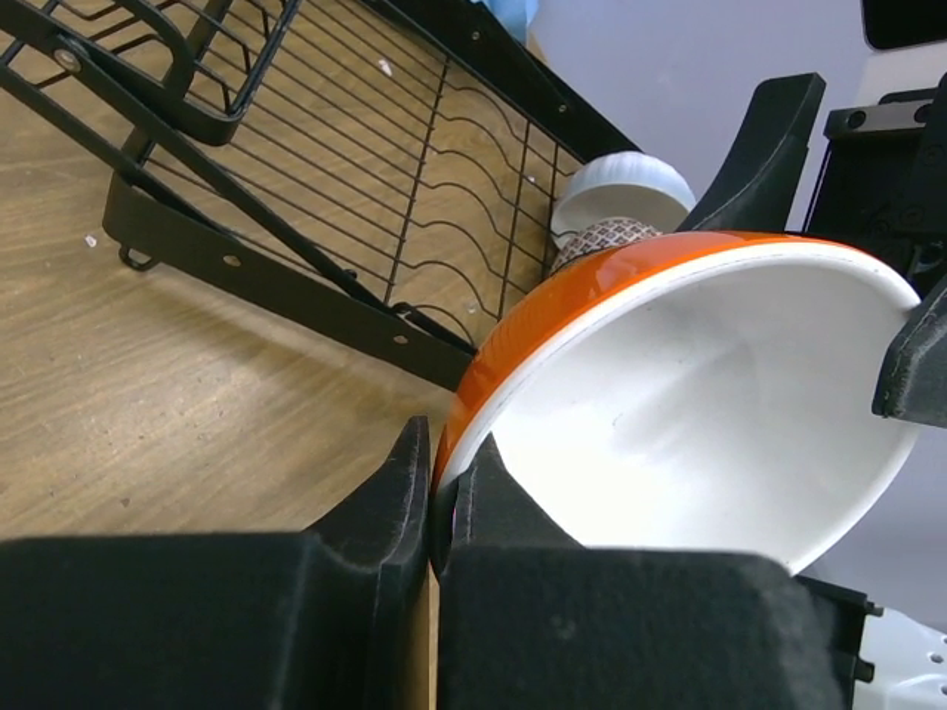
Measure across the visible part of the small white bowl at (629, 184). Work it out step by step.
Real span ≈ 10.2 cm
Edges: (555, 204), (688, 186)
Span in the image = √((688 - 555)² + (204 - 186)²) = 134 px
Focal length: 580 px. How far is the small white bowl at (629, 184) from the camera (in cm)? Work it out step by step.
Distance from the camera = focal length · real span / span in the image = 580 · 10.2 / 134 = 44.1 cm
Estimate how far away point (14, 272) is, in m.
0.267
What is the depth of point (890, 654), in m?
0.347
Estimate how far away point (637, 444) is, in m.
0.167
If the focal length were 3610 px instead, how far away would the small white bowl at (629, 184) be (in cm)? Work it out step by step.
Distance from the camera = focal length · real span / span in the image = 3610 · 10.2 / 134 = 274.8 cm
